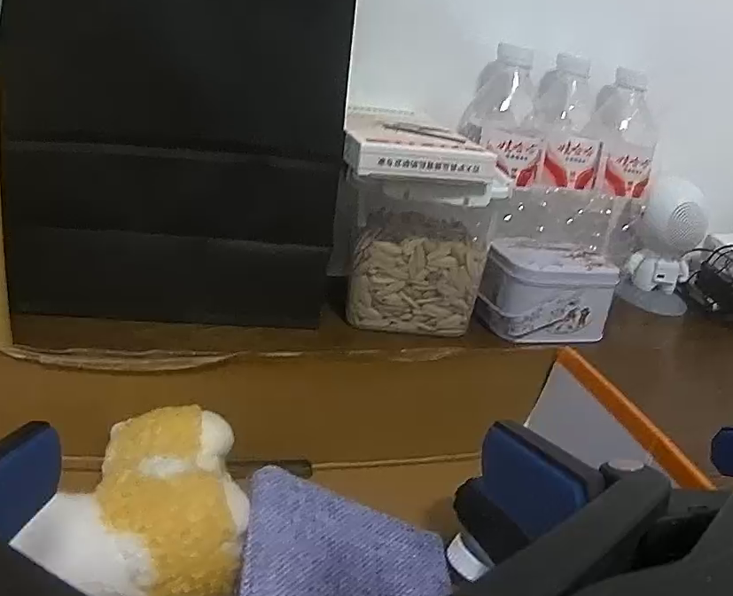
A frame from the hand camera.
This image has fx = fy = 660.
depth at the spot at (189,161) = 43.3 centimeters
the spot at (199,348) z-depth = 44.5 centimeters
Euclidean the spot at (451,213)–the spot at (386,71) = 16.3 centimeters
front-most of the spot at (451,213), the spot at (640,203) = the spot at (451,213)
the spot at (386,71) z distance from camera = 55.0 centimeters
